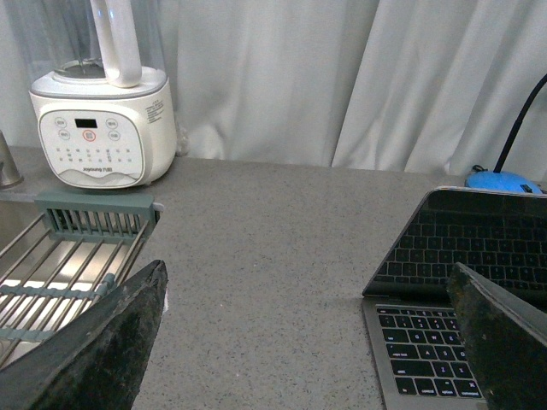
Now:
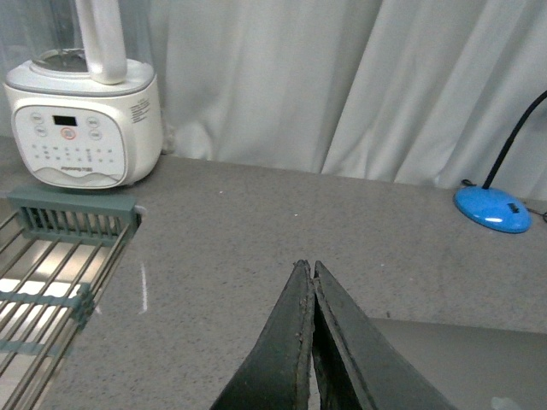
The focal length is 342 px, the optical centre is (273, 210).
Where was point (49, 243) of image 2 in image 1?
[74, 243]
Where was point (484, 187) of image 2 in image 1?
[495, 171]
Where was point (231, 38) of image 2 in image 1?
[237, 39]
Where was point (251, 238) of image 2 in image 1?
[266, 228]
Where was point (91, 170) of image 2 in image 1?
[111, 170]
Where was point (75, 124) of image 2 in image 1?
[95, 126]
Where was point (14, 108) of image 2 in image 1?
[40, 114]
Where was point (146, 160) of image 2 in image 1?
[162, 159]
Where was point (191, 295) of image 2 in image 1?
[211, 280]
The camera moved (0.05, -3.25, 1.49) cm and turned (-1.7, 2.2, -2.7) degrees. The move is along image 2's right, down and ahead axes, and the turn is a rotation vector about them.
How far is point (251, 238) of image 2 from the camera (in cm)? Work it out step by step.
Match in image 1: (266, 228)
Lens distortion: small
Corrected for the turn = (266, 228) rotated by (1.7, -2.2, 2.7) degrees = (252, 217)
Disparity in y = 217 - 238 = -21 px
Pixels from centre = 217 - 210 = 7 px
Depth = (focal length · move down - pixels from centre · move ahead) / disparity = (342 · (-3.25) - 7 · 1.49) / (-21) = (-1111.5 - 10.43) / (-21) = -1121.93 / (-21) = 53.4 cm
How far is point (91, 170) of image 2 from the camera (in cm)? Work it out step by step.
Match in image 1: (111, 170)
Lens distortion: small
Corrected for the turn = (111, 170) rotated by (1.7, -2.2, 2.7) degrees = (96, 151)
Disparity in y = 151 - 170 = -19 px
Pixels from centre = 151 - 210 = -59 px
Depth = (focal length · move down - pixels from centre · move ahead) / disparity = (342 · (-3.25) - (-59) · 1.49) / (-19) = (-1111.5 - (-87.91)) / (-19) = -1023.59 / (-19) = 53.9 cm
